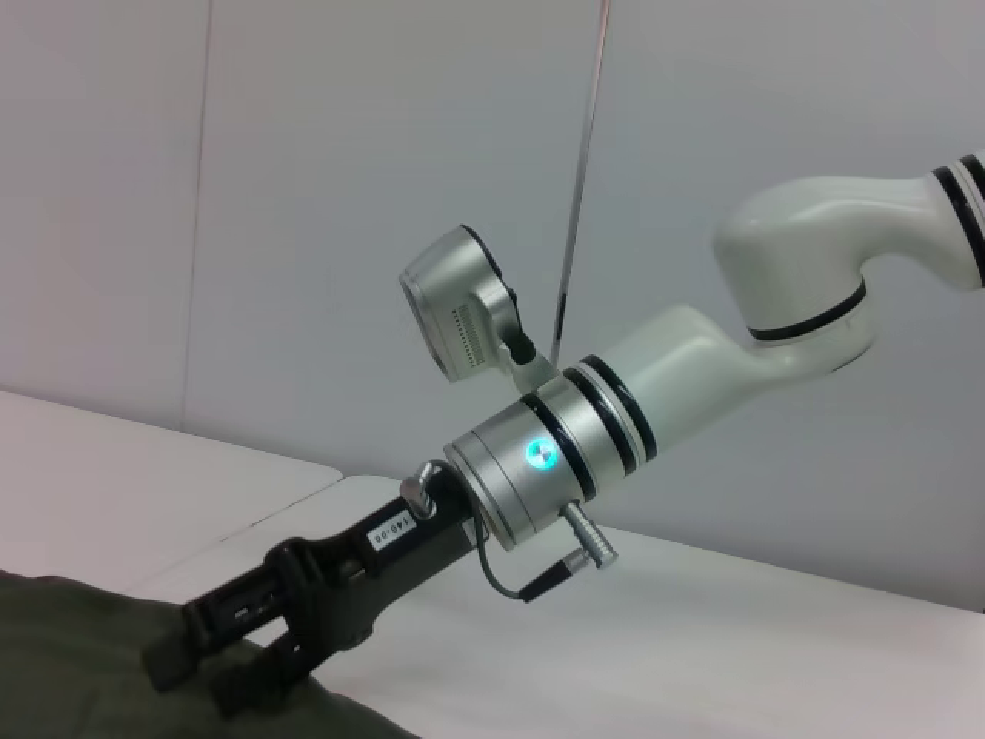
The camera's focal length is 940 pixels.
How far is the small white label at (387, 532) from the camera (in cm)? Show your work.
Real span ≈ 2.4 cm
Edges: (372, 542), (412, 517)
Apparent span = √((412 − 372)² + (542 − 517)²) = 47 px
Depth = focal length × real span / apparent span = 940 × 2.4 / 47 = 48.0 cm
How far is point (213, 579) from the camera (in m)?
0.627
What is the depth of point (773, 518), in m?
0.802
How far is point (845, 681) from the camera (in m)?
0.594
